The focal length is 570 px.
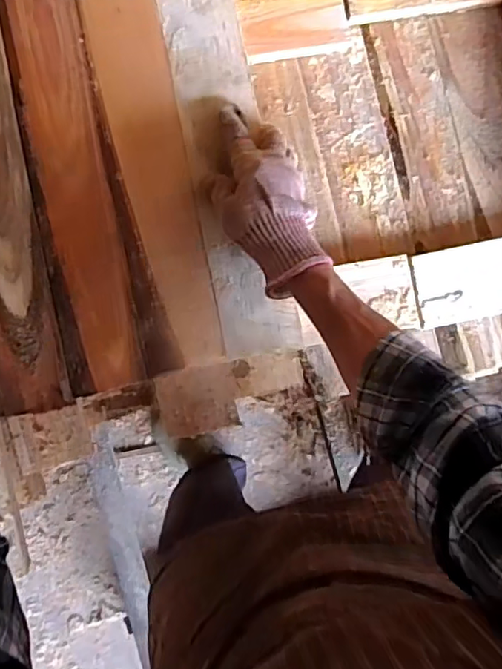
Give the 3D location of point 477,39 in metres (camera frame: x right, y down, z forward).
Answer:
(0.237, -0.310, 0.584)

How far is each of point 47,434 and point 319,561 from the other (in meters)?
0.27

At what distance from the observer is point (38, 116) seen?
478 mm

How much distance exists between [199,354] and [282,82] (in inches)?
11.16

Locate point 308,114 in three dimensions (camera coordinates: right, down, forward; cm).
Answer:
(5.8, -22.2, 55.7)

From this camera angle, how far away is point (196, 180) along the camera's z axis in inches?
19.91

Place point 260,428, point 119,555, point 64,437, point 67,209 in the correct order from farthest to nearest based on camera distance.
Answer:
point 260,428, point 119,555, point 64,437, point 67,209

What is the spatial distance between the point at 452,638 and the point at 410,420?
0.443 ft

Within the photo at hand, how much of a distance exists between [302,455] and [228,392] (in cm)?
72.9

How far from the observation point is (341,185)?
1.869 ft

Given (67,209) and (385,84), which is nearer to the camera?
(67,209)

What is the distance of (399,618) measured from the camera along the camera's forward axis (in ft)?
1.00

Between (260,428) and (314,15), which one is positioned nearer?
(314,15)

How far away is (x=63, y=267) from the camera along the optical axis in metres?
0.49

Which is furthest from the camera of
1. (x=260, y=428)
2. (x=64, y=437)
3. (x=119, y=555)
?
(x=260, y=428)

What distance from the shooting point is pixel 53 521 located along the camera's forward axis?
3.878ft

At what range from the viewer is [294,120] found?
0.55 m

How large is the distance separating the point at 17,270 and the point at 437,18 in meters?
0.49

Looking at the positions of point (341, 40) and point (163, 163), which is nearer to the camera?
point (163, 163)

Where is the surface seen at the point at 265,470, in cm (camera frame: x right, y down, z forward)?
(2.8, 28.3, 124.1)

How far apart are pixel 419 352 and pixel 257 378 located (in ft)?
0.64

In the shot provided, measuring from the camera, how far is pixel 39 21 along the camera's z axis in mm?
471

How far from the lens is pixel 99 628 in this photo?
1.20 m
